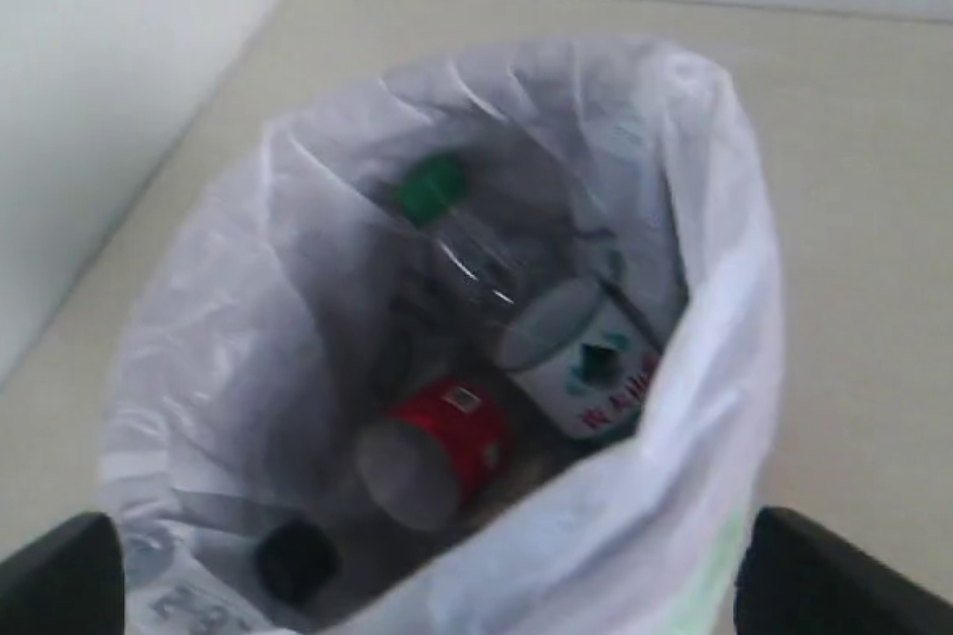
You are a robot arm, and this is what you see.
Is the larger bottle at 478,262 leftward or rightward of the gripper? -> right
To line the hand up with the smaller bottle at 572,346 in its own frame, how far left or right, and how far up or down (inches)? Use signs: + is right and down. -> (3, 2)
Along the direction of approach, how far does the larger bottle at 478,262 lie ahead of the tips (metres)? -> 0.27
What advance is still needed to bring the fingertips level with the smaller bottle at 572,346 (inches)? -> 9
